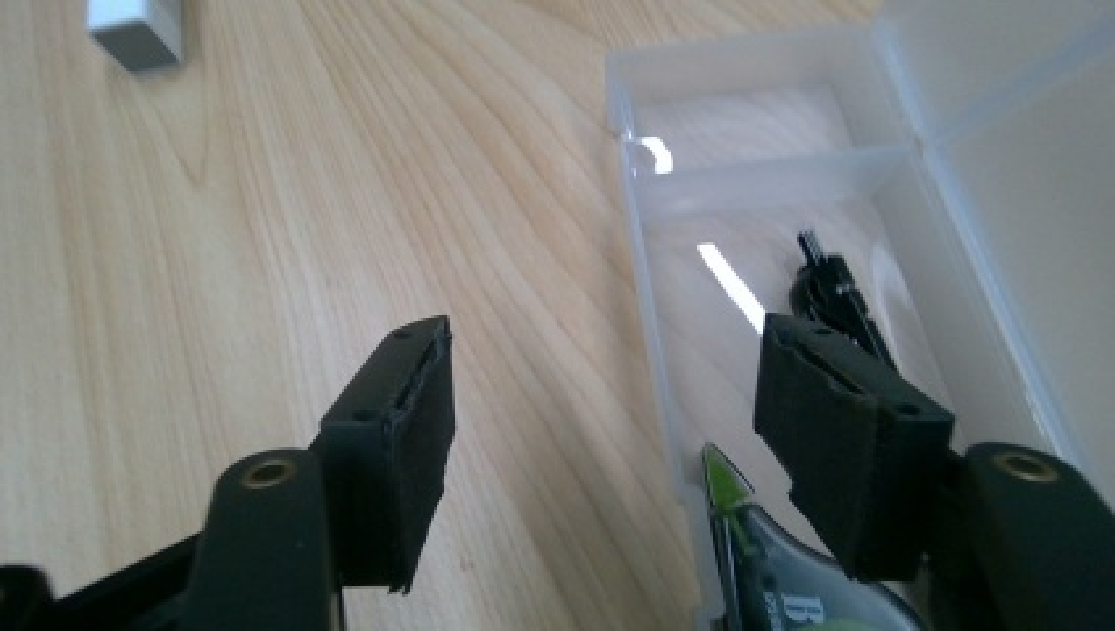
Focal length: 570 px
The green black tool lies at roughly 4.1 inches from the camera.
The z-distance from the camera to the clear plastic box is 6.2 inches.
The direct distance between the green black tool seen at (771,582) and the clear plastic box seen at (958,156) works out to 5.1 inches.
